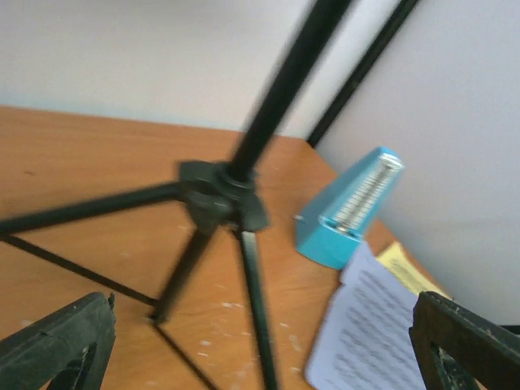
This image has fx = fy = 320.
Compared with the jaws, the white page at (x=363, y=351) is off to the right.
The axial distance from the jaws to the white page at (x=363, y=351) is 8.9in.
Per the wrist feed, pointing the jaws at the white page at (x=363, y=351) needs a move down.
